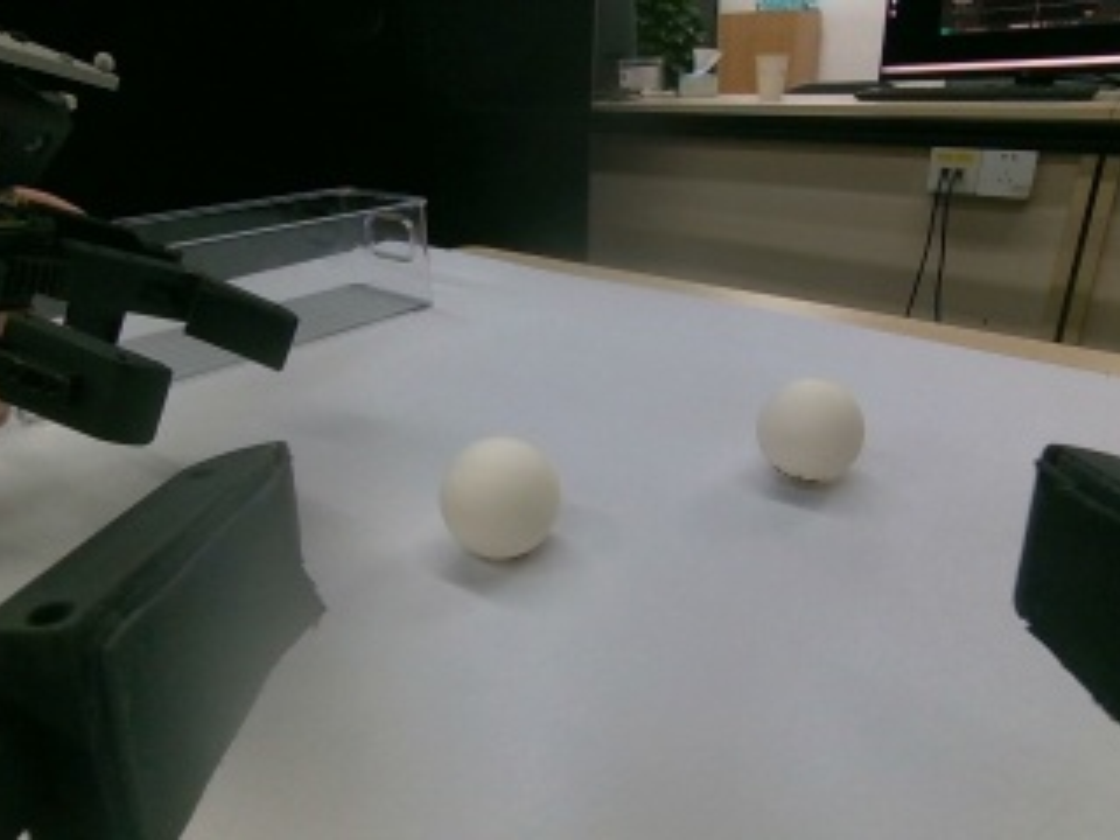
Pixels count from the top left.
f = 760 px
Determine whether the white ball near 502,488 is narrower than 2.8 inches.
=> Yes
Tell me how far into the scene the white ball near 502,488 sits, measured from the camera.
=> Maybe 0.236 metres.
